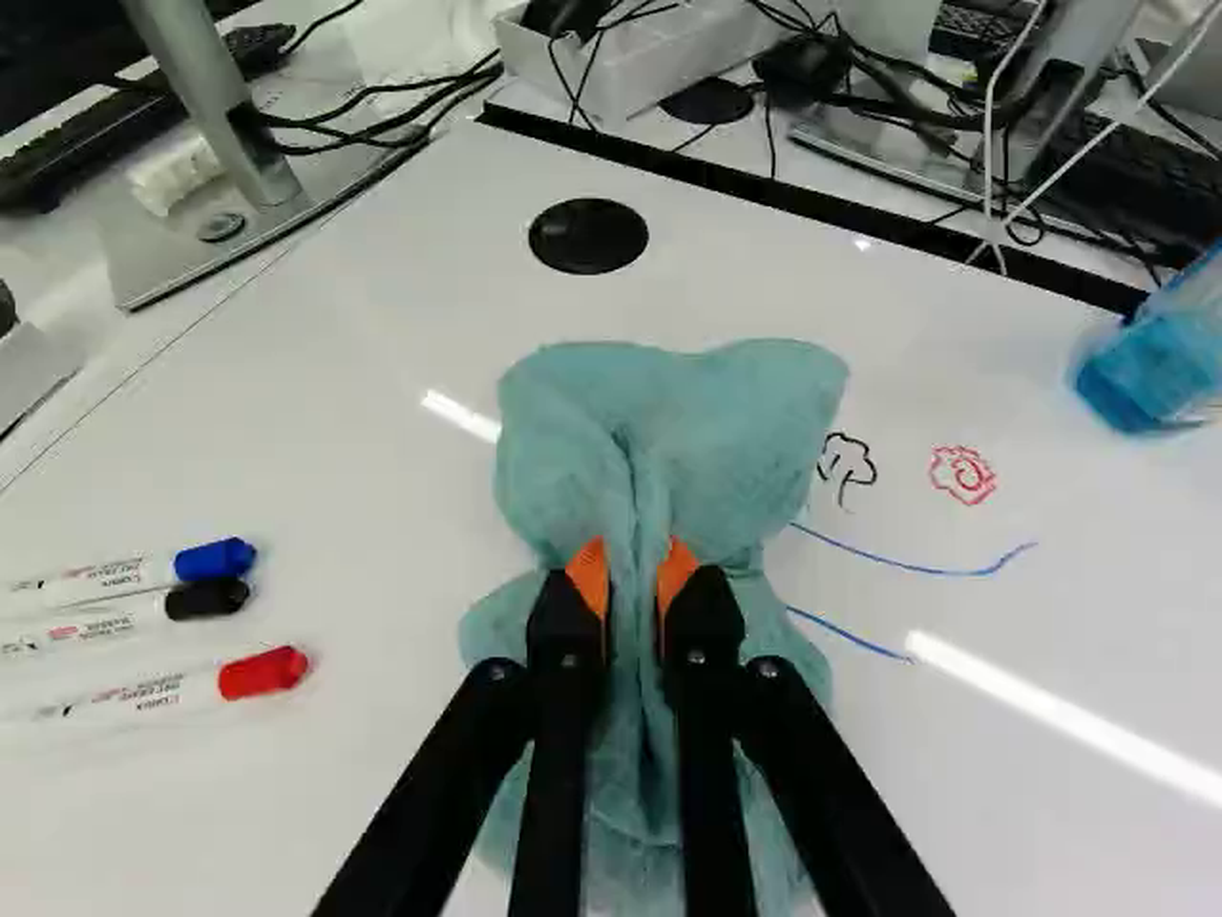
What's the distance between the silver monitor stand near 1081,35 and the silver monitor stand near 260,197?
around 64.8 centimeters
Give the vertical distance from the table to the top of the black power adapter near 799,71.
around 4.5 centimeters
